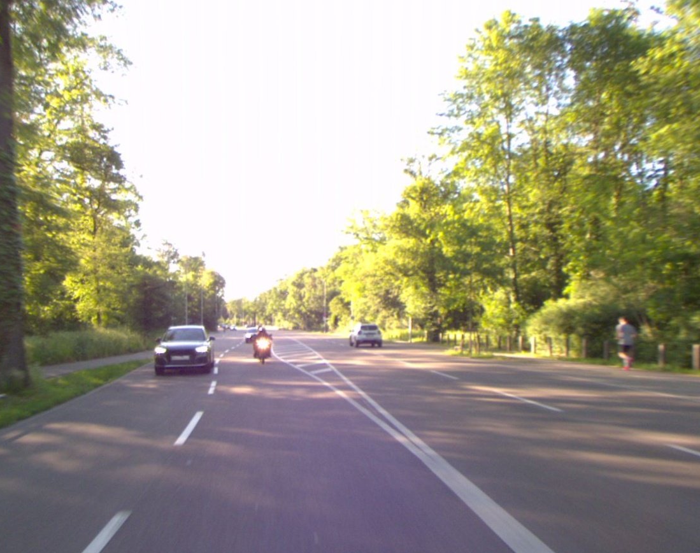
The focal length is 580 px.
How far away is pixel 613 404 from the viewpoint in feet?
39.4

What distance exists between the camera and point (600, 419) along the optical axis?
1033 centimetres

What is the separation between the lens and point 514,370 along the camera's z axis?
2018cm

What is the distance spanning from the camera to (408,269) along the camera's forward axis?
46.6m

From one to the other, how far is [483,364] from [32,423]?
16813 mm

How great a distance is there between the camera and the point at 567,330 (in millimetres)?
28540

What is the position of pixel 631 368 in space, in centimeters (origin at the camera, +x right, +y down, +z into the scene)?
(921, 315, 2028)

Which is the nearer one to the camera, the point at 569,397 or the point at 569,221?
the point at 569,397

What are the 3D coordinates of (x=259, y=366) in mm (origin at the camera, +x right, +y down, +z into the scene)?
(-3743, 3648, 22834)

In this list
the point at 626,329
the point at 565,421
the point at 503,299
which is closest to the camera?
the point at 565,421

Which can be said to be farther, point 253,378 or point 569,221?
point 569,221

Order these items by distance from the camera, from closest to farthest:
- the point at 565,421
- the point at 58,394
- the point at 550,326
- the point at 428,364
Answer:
the point at 565,421 < the point at 58,394 < the point at 428,364 < the point at 550,326

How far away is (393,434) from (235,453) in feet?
8.52

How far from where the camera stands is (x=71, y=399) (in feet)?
41.0

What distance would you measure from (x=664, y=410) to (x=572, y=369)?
33.1ft

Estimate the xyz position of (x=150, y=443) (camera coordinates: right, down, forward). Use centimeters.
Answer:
(-301, 249, 819)

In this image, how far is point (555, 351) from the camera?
28.7 meters

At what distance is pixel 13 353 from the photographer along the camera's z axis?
11.3 m

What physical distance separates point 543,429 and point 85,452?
22.7ft

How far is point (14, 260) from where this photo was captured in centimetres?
1130

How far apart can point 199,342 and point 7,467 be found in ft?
42.8

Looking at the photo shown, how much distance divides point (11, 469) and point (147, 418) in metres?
3.74
